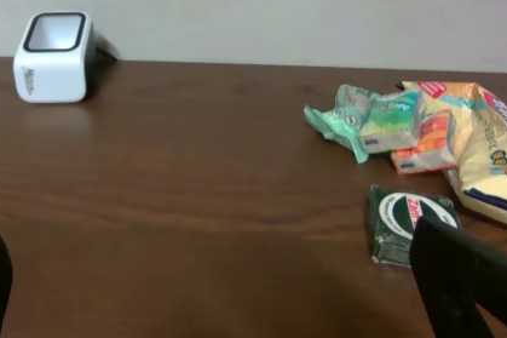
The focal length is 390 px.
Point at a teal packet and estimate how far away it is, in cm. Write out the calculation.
Position in the image: (338, 124)
Endpoints: (306, 119), (362, 124)
Apparent span = sqrt((362 - 306)^2 + (124 - 119)^2) = 56 px
True span: about 5.8 cm
Distance = focal length * true span / apparent span = 390 * 5.8 / 56 = 40.4 cm
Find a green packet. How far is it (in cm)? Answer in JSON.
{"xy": [396, 208], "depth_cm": 31.5}
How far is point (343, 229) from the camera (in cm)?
32.6
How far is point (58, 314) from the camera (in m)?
0.26
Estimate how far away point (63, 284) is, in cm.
28.1
